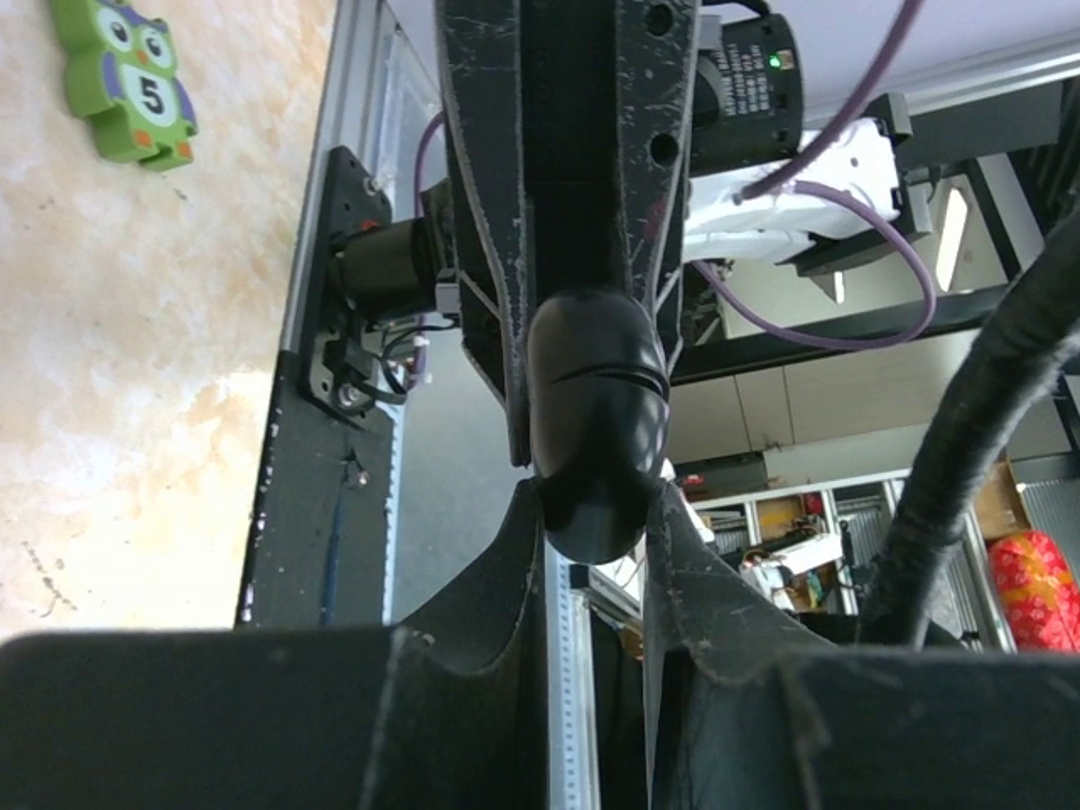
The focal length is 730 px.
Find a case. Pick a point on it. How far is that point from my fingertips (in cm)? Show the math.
Where the fingertips would meet: at (604, 500), depth ≈ 14.9 cm
Case: at (599, 405), depth ≈ 11.6 cm
Forward = object depth − fingertip depth = 11.6 − 14.9 = -3.3 cm
Right of the fingertips ≈ -0.1 cm
Down from the fingertips ≈ -1.9 cm
Straight-line distance = √(forward² + right² + down²) = √((-3.3)² + (-0.1)² + (-1.9)²) = 3.8 cm
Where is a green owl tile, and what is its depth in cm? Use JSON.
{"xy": [130, 85], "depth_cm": 31.8}
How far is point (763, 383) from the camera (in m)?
4.442
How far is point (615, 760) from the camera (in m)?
0.942
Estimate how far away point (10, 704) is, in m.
0.031
